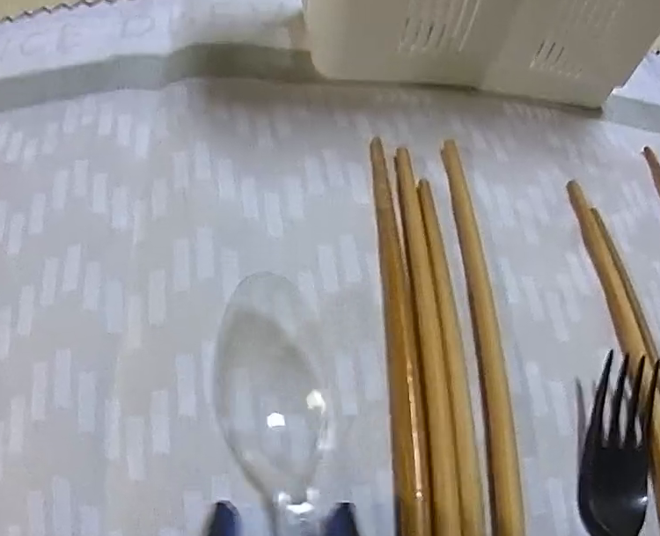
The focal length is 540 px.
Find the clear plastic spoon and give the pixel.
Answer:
[274,389]

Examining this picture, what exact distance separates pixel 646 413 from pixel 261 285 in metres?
0.12

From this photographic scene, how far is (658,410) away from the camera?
14.6cm

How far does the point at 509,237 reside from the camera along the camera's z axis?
0.17 metres

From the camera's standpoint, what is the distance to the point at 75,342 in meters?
0.14

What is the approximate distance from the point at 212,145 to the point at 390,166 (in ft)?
0.19

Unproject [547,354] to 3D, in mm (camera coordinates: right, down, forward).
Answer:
(66, 23, 153)

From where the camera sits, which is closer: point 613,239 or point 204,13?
point 613,239

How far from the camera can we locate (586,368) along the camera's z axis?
0.500 feet

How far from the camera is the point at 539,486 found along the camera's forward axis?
0.435 feet

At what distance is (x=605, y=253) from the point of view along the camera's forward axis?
0.570ft

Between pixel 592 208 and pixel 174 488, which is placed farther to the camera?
pixel 592 208

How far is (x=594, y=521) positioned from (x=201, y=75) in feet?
0.65

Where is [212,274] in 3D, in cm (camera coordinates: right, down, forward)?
(-3.3, 0.1, 15.1)

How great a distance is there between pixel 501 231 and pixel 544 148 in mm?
51

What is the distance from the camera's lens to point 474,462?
132mm

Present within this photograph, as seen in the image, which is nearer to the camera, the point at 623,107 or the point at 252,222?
the point at 252,222

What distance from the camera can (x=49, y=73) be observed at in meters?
0.19
